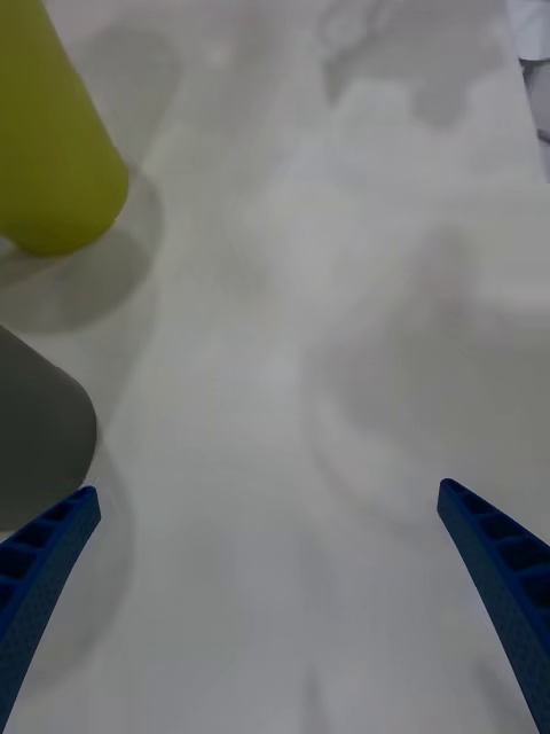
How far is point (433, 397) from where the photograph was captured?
1.218ft

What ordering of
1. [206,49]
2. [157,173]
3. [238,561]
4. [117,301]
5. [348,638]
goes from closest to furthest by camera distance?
[348,638]
[238,561]
[117,301]
[157,173]
[206,49]

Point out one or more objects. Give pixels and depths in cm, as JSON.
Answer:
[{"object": "green bin", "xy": [52, 150], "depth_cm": 39.2}]

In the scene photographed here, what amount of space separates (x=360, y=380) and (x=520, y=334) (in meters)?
0.14

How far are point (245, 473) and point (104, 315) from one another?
0.22m

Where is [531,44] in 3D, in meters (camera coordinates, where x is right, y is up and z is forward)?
(0.409, 0.516, 0.709)

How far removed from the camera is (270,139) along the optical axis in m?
0.50

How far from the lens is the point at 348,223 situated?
0.44 m

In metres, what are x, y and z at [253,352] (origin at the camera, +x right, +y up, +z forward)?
(-0.018, 0.015, 0.415)

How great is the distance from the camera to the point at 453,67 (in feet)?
1.59

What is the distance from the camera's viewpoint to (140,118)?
1.788ft

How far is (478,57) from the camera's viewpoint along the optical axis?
0.48 m

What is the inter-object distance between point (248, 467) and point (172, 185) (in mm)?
325

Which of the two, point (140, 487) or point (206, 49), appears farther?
point (206, 49)

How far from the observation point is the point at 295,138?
49.2 centimetres

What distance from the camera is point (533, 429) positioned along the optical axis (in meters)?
0.35

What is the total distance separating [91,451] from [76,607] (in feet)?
0.42

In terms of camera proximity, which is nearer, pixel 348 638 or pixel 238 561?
pixel 348 638
